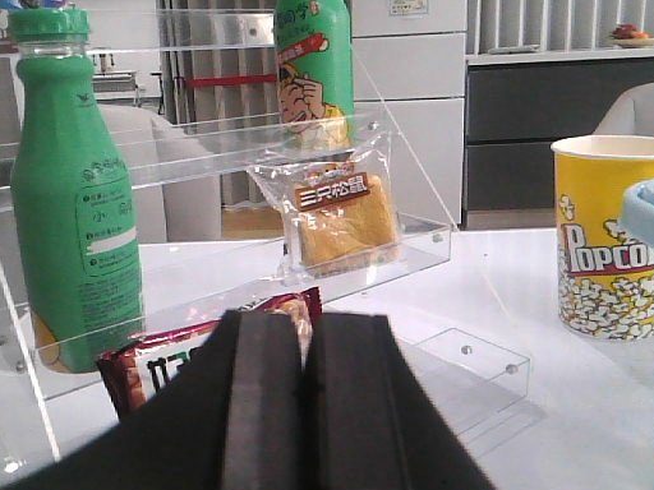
I'm wondering how far the bread @ column 336, row 213 is from the surface at column 132, row 218. Give it in centimetres. Digits only.
16.7
Let me know the depth of the bread @ column 336, row 213. Give it in centimetres. Digits only.
48.5
Let me check the distance from the surface at column 288, row 220 to the surface at column 492, row 259. Give it in centimetres. Digits only.
43.2
Which one's nearer, the surface at column 257, row 252 or the surface at column 288, row 220?
surface at column 288, row 220
